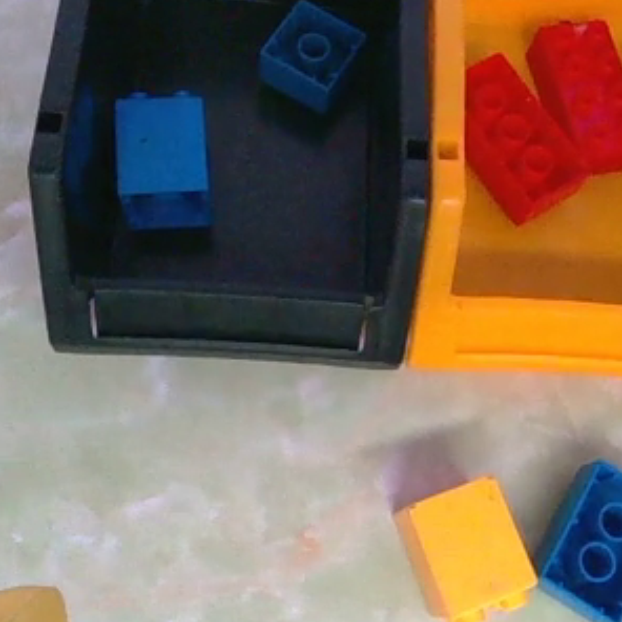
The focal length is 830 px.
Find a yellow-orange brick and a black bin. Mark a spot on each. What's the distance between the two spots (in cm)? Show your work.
Yellow-orange brick: pixel (467, 549), depth ≈ 26.9 cm
Black bin: pixel (227, 318), depth ≈ 27.7 cm
Offset in the image plane ≈ 10.9 cm
Depth offset = 27.7 - 26.9 = 0.8 cm
Straight-line distance = √(offset in the image plane² + depth offset²) = √(10.9² + 0.8²) = 10.9 cm
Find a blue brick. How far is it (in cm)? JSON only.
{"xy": [606, 543], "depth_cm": 29.1}
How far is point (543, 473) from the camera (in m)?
0.312
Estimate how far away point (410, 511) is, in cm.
27.2
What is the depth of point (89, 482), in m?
0.292
